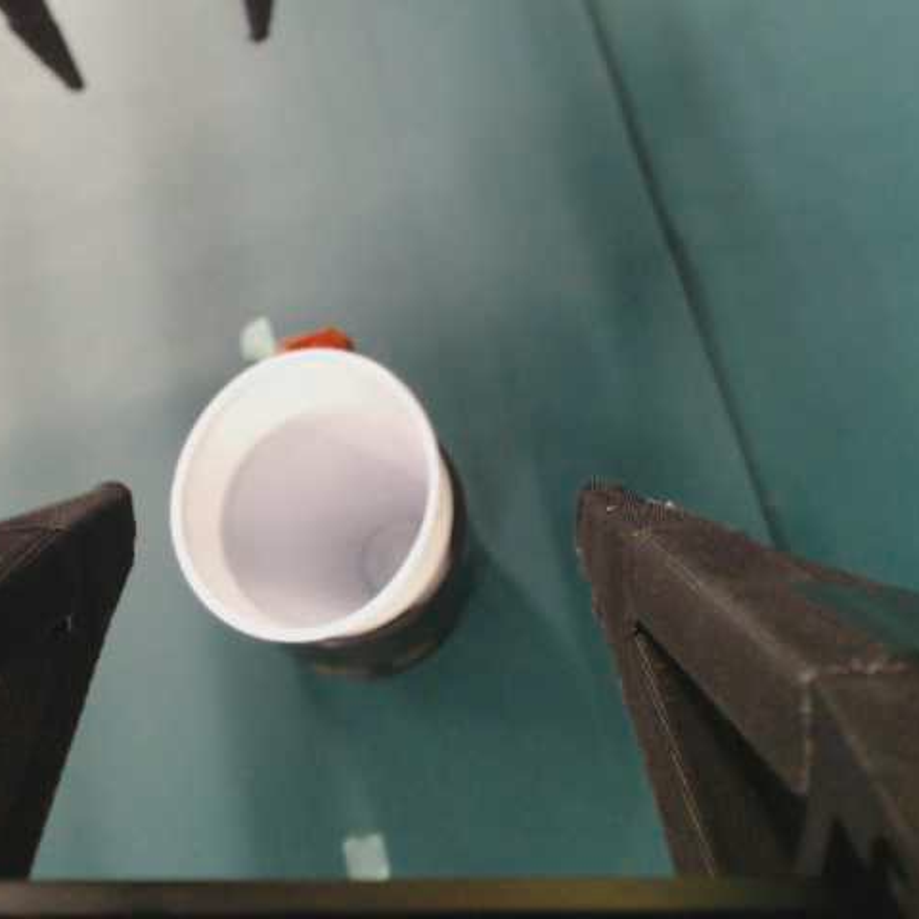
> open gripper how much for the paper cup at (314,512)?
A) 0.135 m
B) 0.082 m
B) 0.082 m
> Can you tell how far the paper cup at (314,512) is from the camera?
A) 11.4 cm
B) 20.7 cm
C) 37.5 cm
C) 37.5 cm
